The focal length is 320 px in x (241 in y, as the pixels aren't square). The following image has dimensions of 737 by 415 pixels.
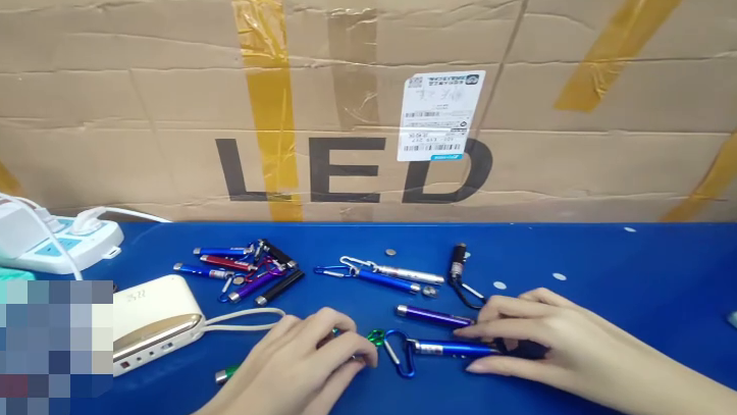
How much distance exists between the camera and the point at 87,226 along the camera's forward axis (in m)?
0.348

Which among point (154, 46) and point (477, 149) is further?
point (477, 149)

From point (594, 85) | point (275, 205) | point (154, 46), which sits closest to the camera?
point (154, 46)

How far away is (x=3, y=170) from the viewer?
33.4 centimetres

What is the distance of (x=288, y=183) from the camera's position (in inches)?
15.95

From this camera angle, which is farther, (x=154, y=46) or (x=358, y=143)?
(x=358, y=143)

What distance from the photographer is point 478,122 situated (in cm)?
36.5

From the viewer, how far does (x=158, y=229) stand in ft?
1.370

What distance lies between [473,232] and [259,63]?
372 mm

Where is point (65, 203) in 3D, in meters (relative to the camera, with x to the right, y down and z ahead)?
(-0.417, -0.005, 0.381)

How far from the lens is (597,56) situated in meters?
0.320

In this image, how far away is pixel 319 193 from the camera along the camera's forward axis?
0.421 metres

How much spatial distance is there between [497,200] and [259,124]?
0.331 m

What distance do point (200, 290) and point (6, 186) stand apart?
342 millimetres

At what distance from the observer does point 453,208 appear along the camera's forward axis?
1.510 feet

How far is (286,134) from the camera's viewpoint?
35.5 cm

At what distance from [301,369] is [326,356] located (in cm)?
1.8

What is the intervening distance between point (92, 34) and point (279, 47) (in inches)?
6.85

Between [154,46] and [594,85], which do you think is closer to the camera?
[154,46]

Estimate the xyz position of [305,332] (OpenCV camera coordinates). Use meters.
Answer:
(-0.044, 0.110, 0.224)

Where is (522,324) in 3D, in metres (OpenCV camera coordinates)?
(0.103, 0.105, 0.257)

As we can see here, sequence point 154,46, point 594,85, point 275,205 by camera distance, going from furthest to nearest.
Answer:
point 275,205
point 594,85
point 154,46

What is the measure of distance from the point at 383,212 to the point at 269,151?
0.622 ft
